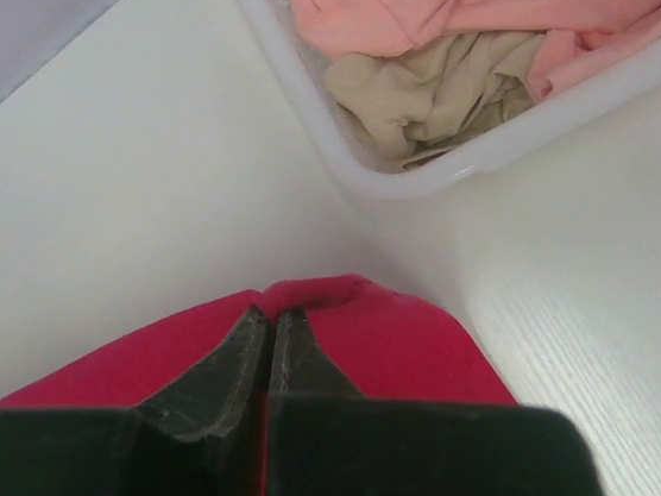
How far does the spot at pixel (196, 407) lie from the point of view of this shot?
Roughly 0.074 m.
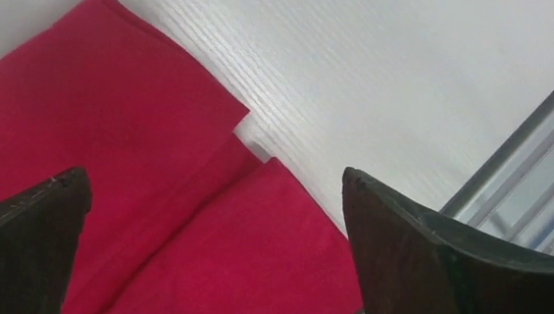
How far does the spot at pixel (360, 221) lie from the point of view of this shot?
Roughly 0.131 m.
